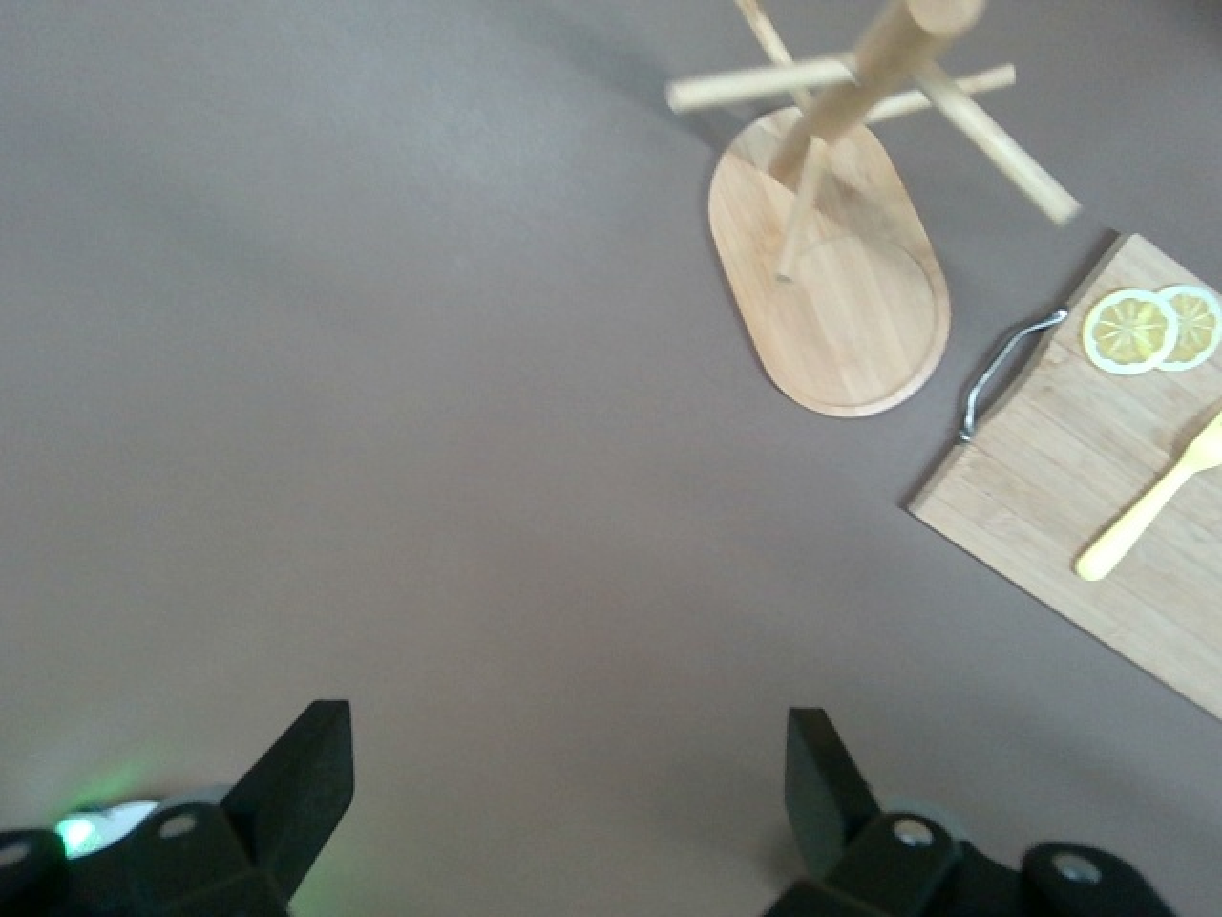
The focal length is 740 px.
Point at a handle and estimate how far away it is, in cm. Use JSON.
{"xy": [1110, 549], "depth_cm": 53.6}
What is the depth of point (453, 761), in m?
0.624
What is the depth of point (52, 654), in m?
0.622
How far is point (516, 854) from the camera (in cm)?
63.9
